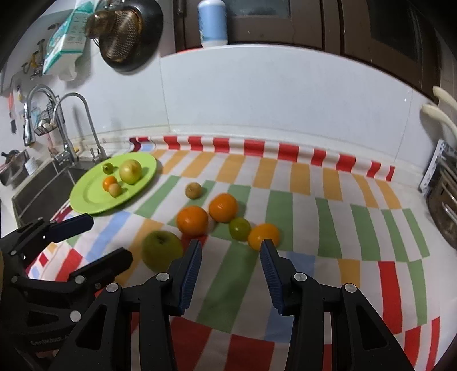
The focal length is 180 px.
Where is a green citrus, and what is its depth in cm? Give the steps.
Location: (240, 228)
Edges: (235, 239), (243, 217)
Size in pixels = sqrt((243 - 235)^2 + (239 - 217)^2) = 23 px
Actual size ≈ 2.9 cm
Depth = focal length * actual size / size in pixels = 180 * 2.9 / 23 = 22.7 cm
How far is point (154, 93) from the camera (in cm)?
36.0
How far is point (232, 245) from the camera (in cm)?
21.3
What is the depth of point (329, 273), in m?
0.17
